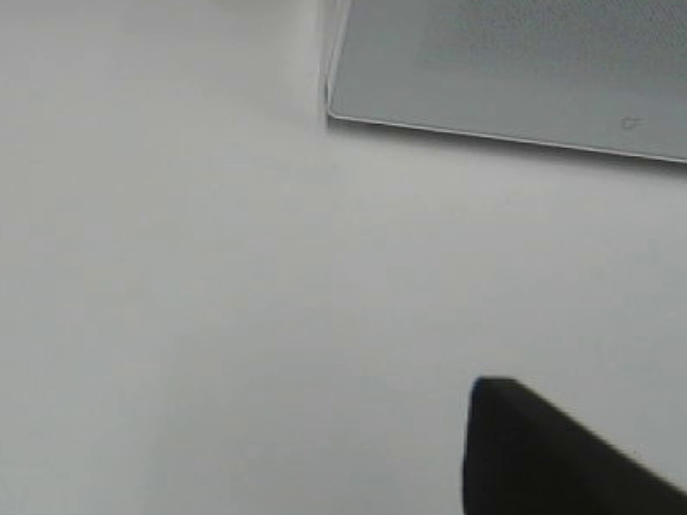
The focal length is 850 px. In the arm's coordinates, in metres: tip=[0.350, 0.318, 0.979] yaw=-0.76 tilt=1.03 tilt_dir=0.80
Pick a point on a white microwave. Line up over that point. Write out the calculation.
White microwave: at (548, 7)
Spot straight below the gripper: below the picture
Error right in the picture ≈ 0.179 m
Error up in the picture ≈ 0.323 m
Picture right, in the arm's axes = (cos(yaw), sin(yaw)) = (cos(-0.76), sin(-0.76)) = (0.725, -0.689)
Picture up, in the arm's axes = (-sin(yaw), cos(yaw)) = (0.689, 0.725)
Move = error right × picture right + error up × picture up = 0.179 × (0.725, -0.689) + 0.323 × (0.689, 0.725) = (0.352, 0.111) m
New position = tip + move = (0.350, 0.318) + (0.352, 0.111) = (0.702, 0.429) m
Length of the move = √(0.352² + 0.111²) = 0.369 m
Lined up already (within 0.02 m)? 0.369 ≥ 0.02, so no
